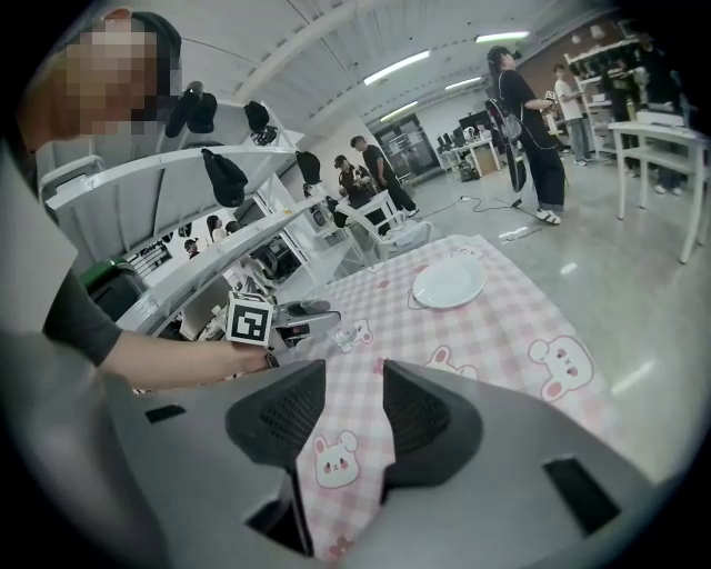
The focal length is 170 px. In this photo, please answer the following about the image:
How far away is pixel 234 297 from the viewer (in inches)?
8.77

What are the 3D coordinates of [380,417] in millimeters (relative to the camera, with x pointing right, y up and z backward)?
(33, -191, -194)

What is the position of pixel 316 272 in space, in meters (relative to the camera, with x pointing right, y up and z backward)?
(-0.280, 0.054, -1.129)

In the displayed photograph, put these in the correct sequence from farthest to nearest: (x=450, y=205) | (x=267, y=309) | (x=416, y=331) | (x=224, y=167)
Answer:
(x=450, y=205) > (x=224, y=167) > (x=416, y=331) > (x=267, y=309)

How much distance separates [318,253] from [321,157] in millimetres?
3986

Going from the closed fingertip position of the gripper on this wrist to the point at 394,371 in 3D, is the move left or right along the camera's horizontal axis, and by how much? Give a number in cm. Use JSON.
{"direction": "right", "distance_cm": 3.1}

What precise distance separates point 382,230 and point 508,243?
3.699 feet

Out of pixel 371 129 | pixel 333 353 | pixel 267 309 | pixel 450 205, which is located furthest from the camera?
pixel 371 129

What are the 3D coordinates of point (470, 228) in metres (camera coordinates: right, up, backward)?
(1.298, 0.597, -1.649)

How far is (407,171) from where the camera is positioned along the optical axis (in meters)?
4.478

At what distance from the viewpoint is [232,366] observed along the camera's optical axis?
0.215 meters

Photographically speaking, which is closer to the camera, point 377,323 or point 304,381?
point 304,381

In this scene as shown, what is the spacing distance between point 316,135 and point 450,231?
4.137 meters

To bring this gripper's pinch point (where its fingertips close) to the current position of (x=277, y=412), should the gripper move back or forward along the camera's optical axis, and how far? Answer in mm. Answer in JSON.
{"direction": "back", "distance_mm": 47}

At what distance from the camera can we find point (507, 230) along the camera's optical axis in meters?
1.255

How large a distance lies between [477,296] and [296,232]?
1634mm

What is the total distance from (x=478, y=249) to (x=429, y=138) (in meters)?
5.790

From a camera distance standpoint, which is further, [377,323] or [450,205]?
[450,205]

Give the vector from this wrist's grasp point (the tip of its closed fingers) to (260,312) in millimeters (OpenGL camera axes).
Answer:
(-138, 5, -122)

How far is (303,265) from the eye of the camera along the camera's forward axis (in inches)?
61.97

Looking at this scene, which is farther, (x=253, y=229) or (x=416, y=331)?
(x=253, y=229)

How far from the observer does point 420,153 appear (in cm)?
416.2

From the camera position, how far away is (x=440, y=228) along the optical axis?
2040 mm

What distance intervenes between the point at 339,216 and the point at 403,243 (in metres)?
0.546

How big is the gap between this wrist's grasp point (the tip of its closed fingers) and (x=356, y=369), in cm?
21.2

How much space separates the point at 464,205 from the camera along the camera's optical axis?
2.186 m

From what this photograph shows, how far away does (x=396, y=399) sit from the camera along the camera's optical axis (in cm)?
9.1
